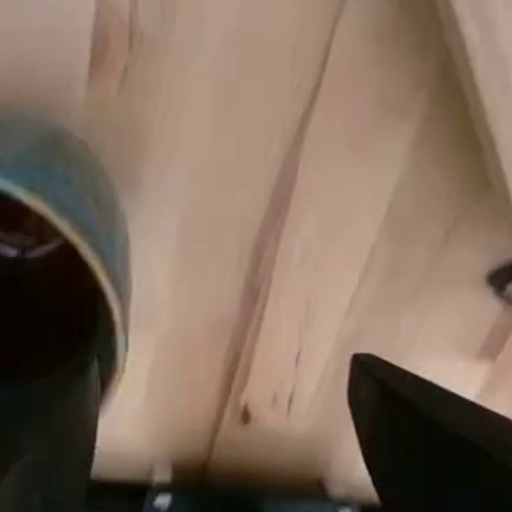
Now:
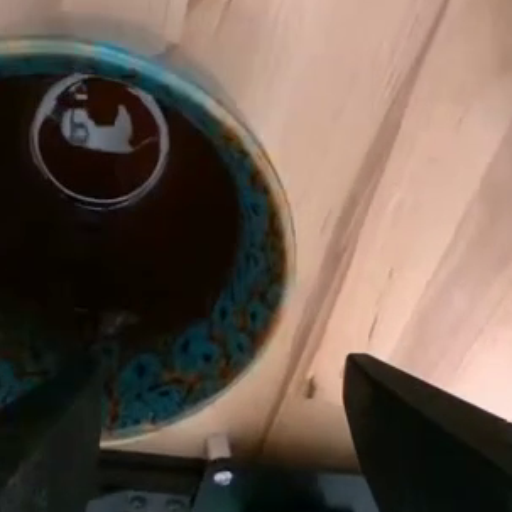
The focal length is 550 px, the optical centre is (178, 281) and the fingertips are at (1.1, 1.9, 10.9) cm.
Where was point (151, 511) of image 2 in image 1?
out of view
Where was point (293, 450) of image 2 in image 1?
[234, 474]
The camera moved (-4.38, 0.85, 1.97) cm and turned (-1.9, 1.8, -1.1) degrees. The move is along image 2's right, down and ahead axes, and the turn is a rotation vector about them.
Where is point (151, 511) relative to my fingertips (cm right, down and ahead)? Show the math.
Same point in image 1: out of view, so can't triangulate
Depth by eye: about 30.2 cm
Right of the camera = (x - centre x) * depth / focal length = (151 - 178) * 30.2 / 550 = -1.5 cm
Down from the camera = (y - centre y) * depth / focal length = (511 - 281) * 30.2 / 550 = 12.6 cm
Offset = (right, down, depth) - fingertips = (-1.5, 12.6, 30.2) - (1.1, 1.9, 10.9) = (-2.6, 10.7, 19.3) cm
Between the fingers? no
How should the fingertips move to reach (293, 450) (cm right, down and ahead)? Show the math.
Same point in image 1: (234, 474)
Lens distortion: small
Without the rotation = (234, 474) rotated by (1.9, -1.8, 1.1) degrees = (213, 454)
Disparity in x = 213 - 293 = -80 px
Pixels from centre = 213 - 178 = 35 px
Depth = (focal length * move right - pixels from centre * move ahead) / disparity = (550 * (-4.38) - 35 * 1.97) / (-80) = (-2409 - 68.95) / (-80) = -2477.95 / (-80) = 31.0 cm
Right of the camera = (x - centre x) * depth / focal length = (293 - 178) * 31.0 / 550 = 6.5 cm
Down from the camera = (y - centre y) * depth / focal length = (450 - 281) * 31.0 / 550 = 9.5 cm
Offset = (right, down, depth) - fingertips = (6.5, 9.5, 31.0) - (1.1, 1.9, 10.9) = (5.4, 7.6, 20.1) cm
Between the fingers? no
